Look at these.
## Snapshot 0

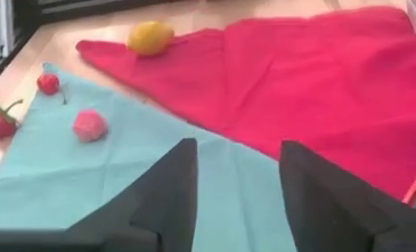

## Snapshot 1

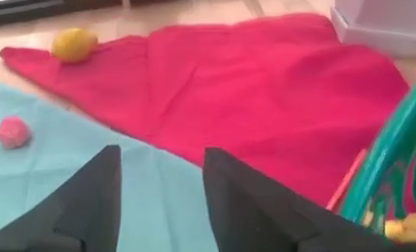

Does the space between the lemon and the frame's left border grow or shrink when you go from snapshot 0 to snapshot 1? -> shrink
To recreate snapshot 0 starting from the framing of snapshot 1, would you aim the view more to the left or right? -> left
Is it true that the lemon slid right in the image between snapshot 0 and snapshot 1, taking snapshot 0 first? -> no
